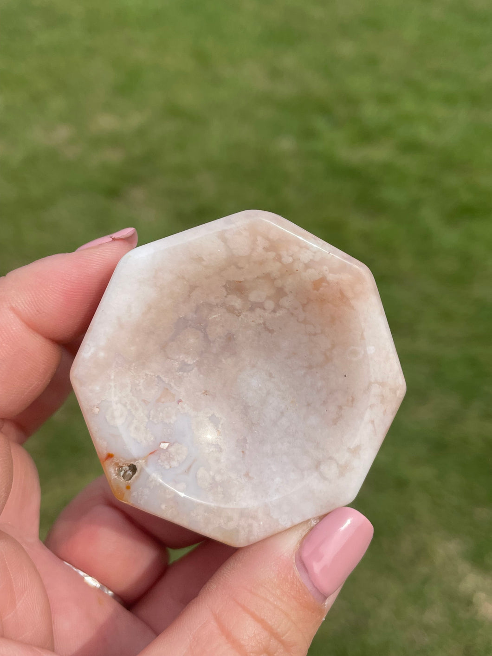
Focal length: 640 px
<question>Can you measure the polished stone dish seen at (239, 379) to the silver ring seen at (96, 584)? Answer in centimetres.</question>
<answer>5.9</answer>
<question>Is the polished stone dish less than 5 cm out from the lens? (yes/no)</question>
<answer>No.</answer>
<question>Work out how far the silver ring is from the camera's viewpoint. Answer in centimetres.</question>
<answer>13.9</answer>
<question>Does point (264, 507) lie beyond 6.2 cm of the camera? (yes/no)</question>
<answer>Yes.</answer>
